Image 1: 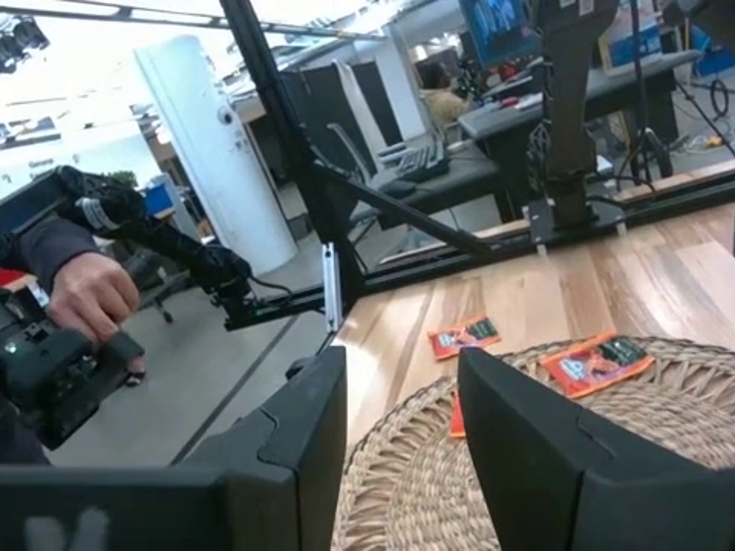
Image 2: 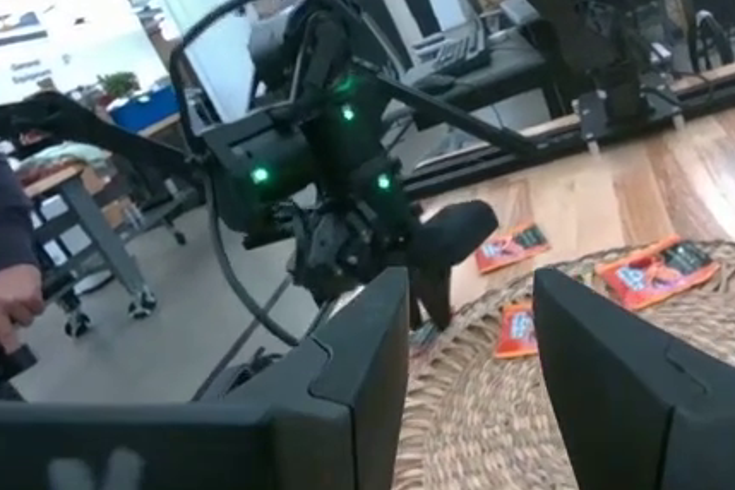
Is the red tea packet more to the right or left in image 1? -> Right
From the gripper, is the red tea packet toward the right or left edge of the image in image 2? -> Right
